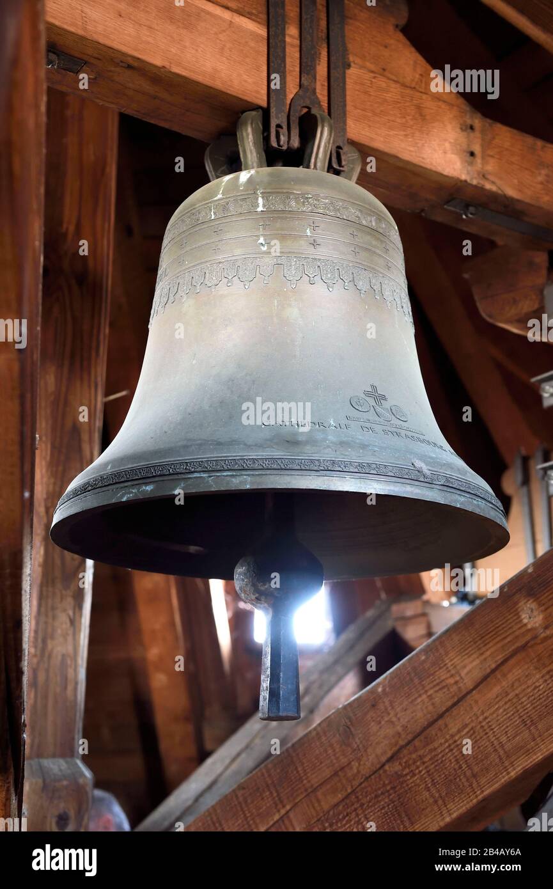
1. For the log: distance between the bell clapper at pixel (x=279, y=602) and the bronze bell at pixel (x=278, y=403)?
1) 0.42 m
2) 0.25 m
3) 0.09 m
4) 0.15 m
1)
2. Let me know the depth of the bronze bell.
1) 1.92 m
2) 1.30 m
3) 2.81 m
3)
3. The wooden support post at pixel (x=68, y=426) or the bell clapper: which one is farther away from the camera?
1) the wooden support post
2) the bell clapper
1)
4. Estimate the camera's range to the spot at pixel (x=452, y=290).
1) 3.73 m
2) 9.06 m
3) 14.12 m
4) 5.81 m
4)
5. The spot at pixel (x=178, y=461) — depth?
1) 0.93 m
2) 1.60 m
3) 4.68 m
4) 2.73 m
4)
6. Which is the more distant of the spot at pixel (x=515, y=299) and the spot at pixel (x=381, y=536)?
1) the spot at pixel (x=381, y=536)
2) the spot at pixel (x=515, y=299)
2)
